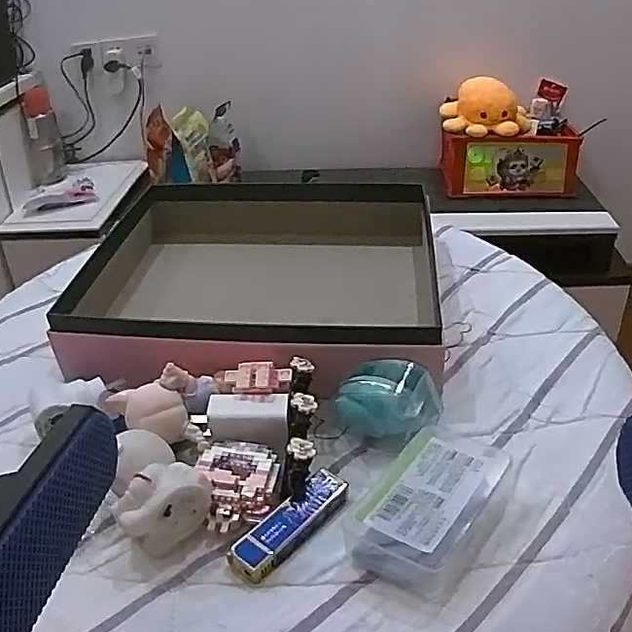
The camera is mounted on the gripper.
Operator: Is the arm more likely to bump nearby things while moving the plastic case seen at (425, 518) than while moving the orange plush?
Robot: No
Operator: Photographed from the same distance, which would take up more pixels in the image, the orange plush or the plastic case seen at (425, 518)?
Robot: The orange plush
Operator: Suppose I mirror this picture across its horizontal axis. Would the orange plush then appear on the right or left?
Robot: Right
